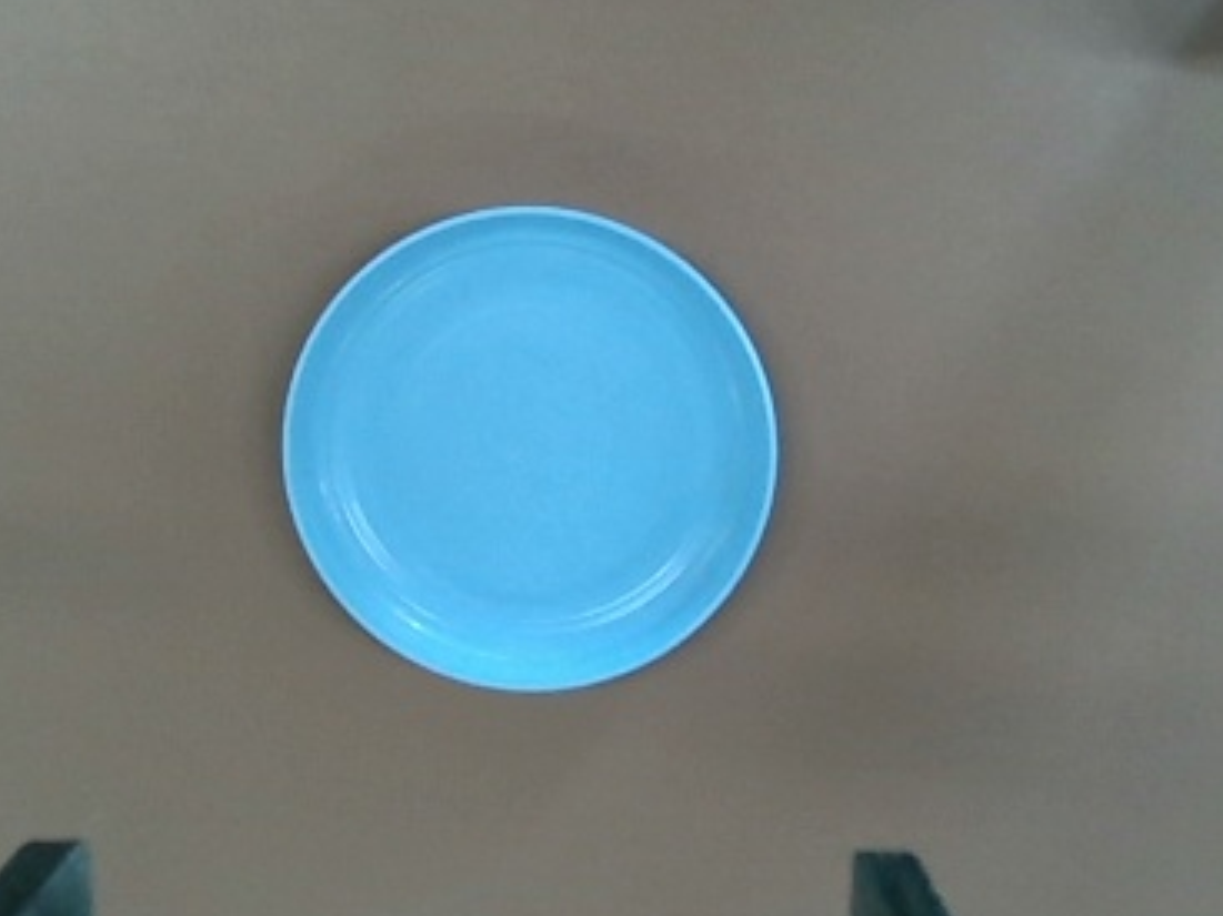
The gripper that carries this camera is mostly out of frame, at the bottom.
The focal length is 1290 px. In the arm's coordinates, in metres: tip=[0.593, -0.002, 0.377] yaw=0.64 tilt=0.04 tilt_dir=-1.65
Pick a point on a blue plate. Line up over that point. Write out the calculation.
Blue plate: at (528, 408)
Going straight down, the gripper lands at: (557, 422)
Error right in the picture ≈ -0.012 m
Error up in the picture ≈ 0.006 m
Picture right, in the arm's axes = (cos(yaw), sin(yaw)) = (cos(0.64), sin(0.64)) = (0.802, 0.597)
Picture up, in the arm's axes = (-sin(yaw), cos(yaw)) = (-0.597, 0.802)
Move = error right · picture right + error up · picture up = -0.012 · (0.802, 0.597) + 0.006 · (-0.597, 0.802) = (-0.013, -0.002) m
New position = tip + move = (0.593, -0.002) + (-0.013, -0.002) = (0.580, -0.004) m
Distance to move = √((-0.013)² + (-0.002)²) = 0.013 m
Lined up already (within 0.02 m)? 0.013 < 0.02, so yes
